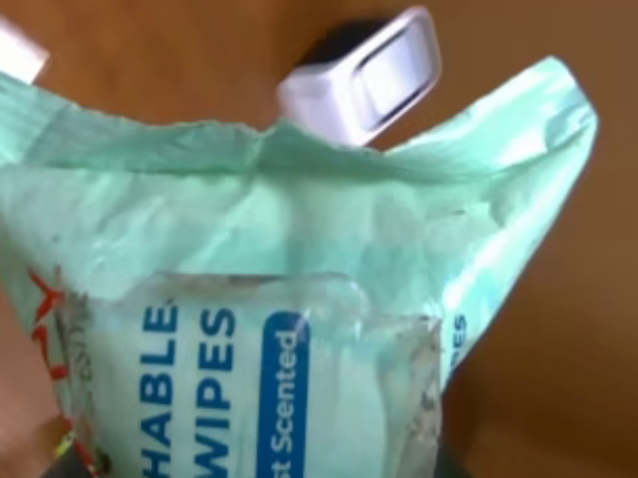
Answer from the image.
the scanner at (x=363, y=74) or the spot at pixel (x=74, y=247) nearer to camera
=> the spot at pixel (x=74, y=247)
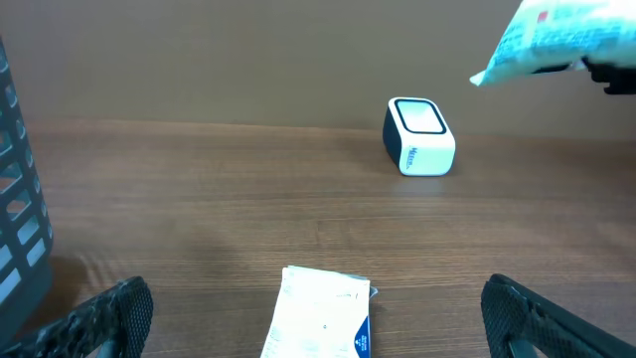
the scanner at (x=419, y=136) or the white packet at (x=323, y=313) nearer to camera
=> the white packet
